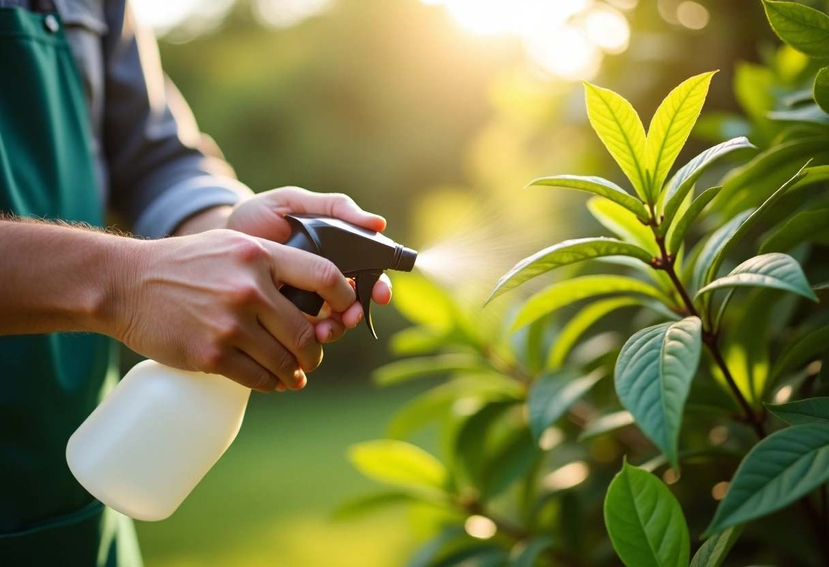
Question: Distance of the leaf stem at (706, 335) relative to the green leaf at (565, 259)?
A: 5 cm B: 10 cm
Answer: B

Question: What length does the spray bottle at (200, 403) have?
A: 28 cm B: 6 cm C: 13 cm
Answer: A

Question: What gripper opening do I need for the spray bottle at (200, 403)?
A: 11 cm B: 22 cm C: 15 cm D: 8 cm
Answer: D

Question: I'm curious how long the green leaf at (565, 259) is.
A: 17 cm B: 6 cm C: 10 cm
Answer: C

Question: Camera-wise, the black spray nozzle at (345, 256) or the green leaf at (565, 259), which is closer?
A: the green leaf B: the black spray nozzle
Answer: A

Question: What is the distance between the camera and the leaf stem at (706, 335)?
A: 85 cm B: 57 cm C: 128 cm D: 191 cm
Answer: B

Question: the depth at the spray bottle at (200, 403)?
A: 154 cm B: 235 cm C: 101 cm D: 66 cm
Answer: D

